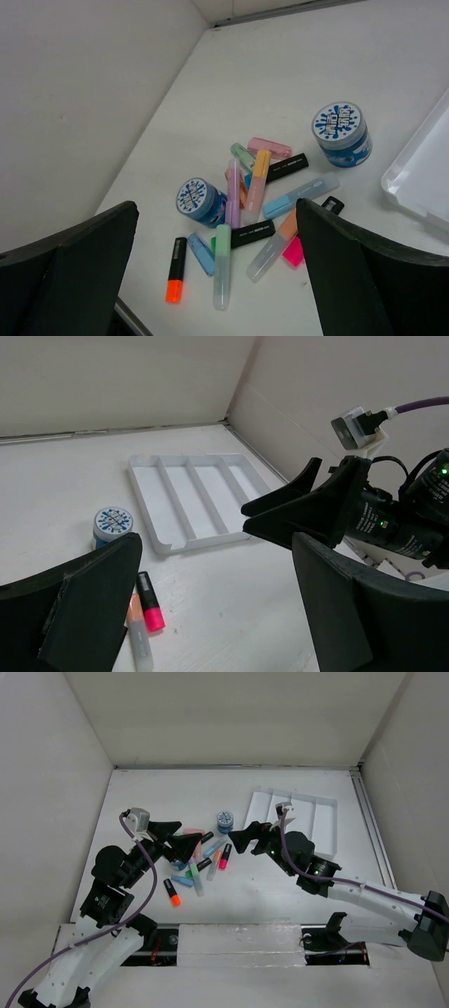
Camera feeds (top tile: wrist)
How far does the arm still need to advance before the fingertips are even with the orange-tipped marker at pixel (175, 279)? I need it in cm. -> Approximately 6.9 centimetres.
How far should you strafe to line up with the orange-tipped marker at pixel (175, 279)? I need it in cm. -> Probably 7.6 centimetres to the left.
